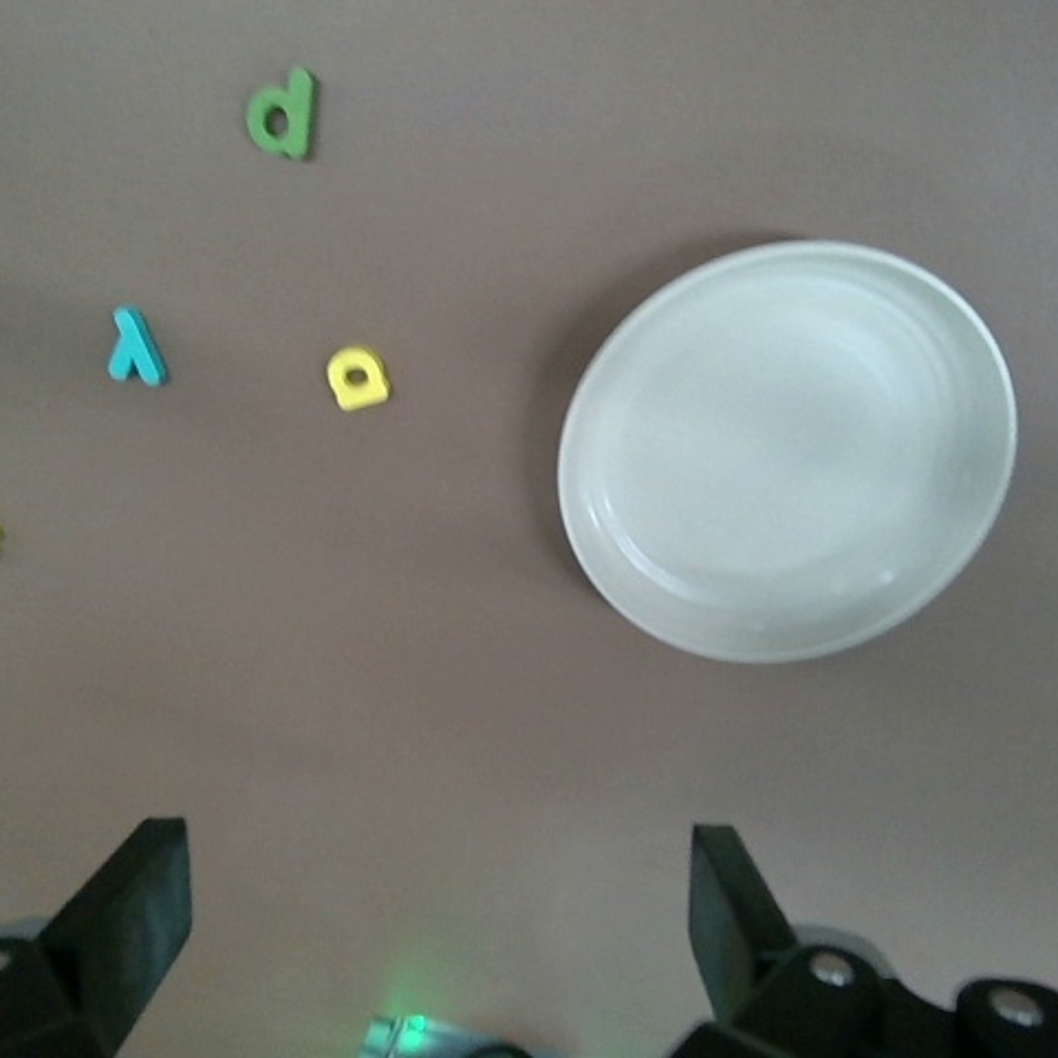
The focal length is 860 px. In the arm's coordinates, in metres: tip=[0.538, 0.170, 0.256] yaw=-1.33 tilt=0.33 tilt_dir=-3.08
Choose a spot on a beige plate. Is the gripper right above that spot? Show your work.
Beige plate: at (785, 455)
Where the gripper would land: (506, 420)
Error right in the picture ≈ 0.129 m
Error up in the picture ≈ -0.014 m
Picture right, in the arm's axes = (cos(yaw), sin(yaw)) = (cos(-1.33), sin(-1.33)) = (0.238, -0.971)
Picture up, in the arm's axes = (-sin(yaw), cos(yaw)) = (0.971, 0.238)
Move = error right × picture right + error up × picture up = 0.129 × (0.238, -0.971) + (-0.014) × (0.971, 0.238) = (0.017, -0.129) m
Target = tip + move = (0.538, 0.170) + (0.017, -0.129) = (0.555, 0.041) m
Distance to move = √(0.017² + (-0.129)²) = 0.130 m
Lined up (within 0.02 m)? 0.130 ≥ 0.02, so no
